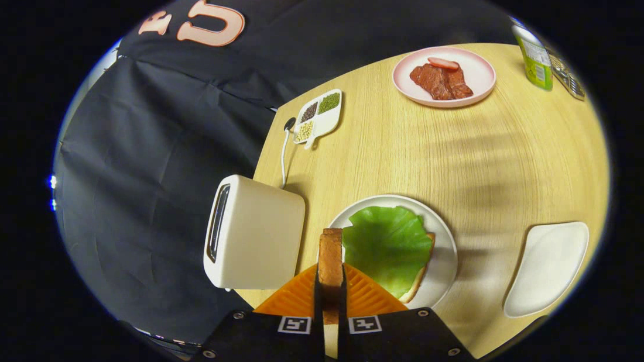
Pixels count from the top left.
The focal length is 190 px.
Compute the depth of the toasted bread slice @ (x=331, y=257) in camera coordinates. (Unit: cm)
About 12 centimetres.
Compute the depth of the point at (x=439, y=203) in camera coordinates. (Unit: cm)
About 21 centimetres.
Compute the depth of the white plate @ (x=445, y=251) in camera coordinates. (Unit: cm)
About 17 centimetres.
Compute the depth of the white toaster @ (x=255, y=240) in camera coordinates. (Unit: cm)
About 28 centimetres.
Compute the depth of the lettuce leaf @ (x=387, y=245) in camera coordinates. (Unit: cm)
About 21 centimetres.
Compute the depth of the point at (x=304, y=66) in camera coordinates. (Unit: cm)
About 64 centimetres.
